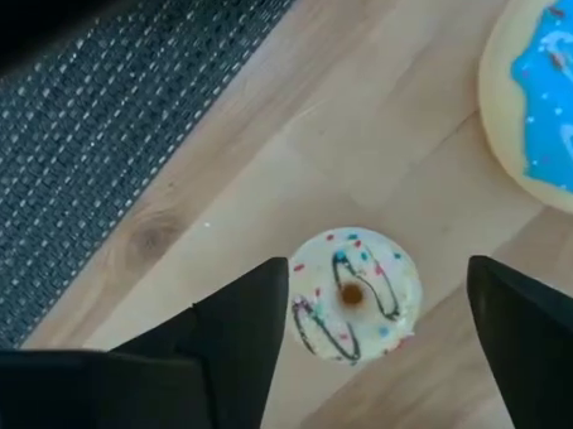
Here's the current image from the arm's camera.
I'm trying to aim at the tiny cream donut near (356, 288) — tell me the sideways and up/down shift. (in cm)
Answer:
left 0.6, down 1.7
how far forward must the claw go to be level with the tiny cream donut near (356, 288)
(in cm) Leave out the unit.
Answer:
2.2
